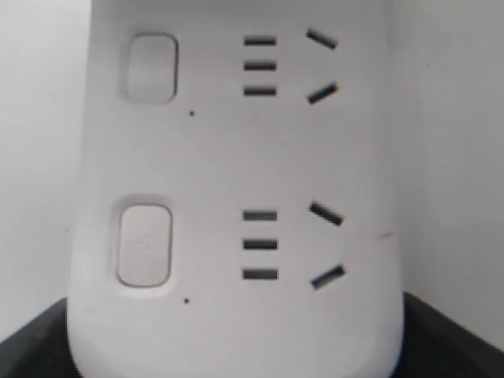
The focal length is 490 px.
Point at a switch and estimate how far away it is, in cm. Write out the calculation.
Position in the image: (154, 50)
Edges: (129, 68), (176, 69)
Size in the image = sqrt((176 - 129)^2 + (69 - 68)^2) = 47 px
Real size: about 1.1 cm
Distance = focal length * real size / size in the image = 490 * 1.1 / 47 = 11.5 cm
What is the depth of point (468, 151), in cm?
14.5
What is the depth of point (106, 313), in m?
0.103
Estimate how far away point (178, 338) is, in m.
0.101
